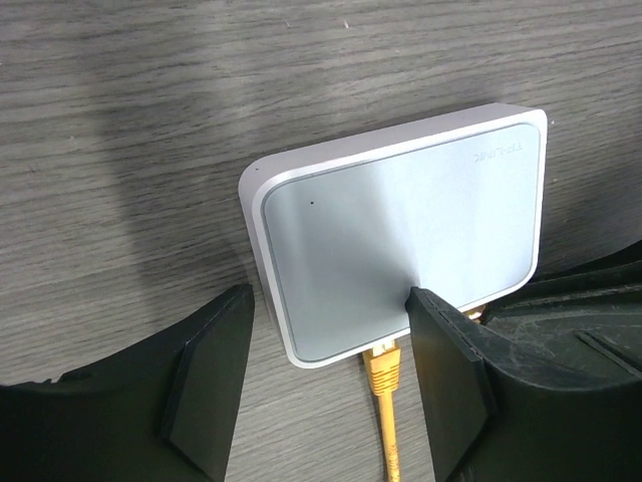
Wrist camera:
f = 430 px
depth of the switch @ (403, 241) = 138 mm.
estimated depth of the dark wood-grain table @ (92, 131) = 119 mm.
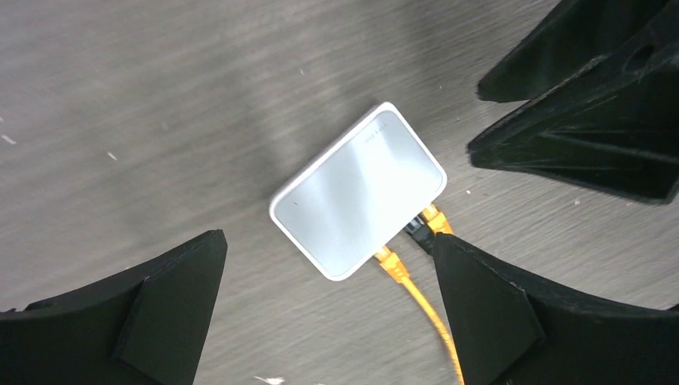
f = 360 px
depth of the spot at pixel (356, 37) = 237 mm.
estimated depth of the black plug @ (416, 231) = 249 mm.
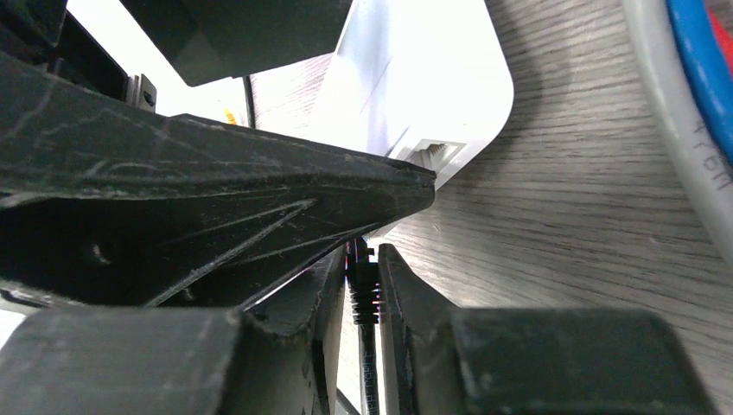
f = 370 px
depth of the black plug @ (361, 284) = 127 mm.
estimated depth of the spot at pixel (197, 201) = 76 mm.
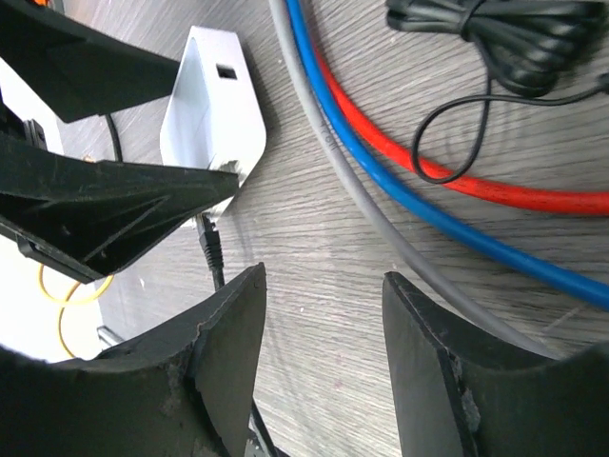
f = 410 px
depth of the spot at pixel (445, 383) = 64 mm.
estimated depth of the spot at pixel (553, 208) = 108 mm.
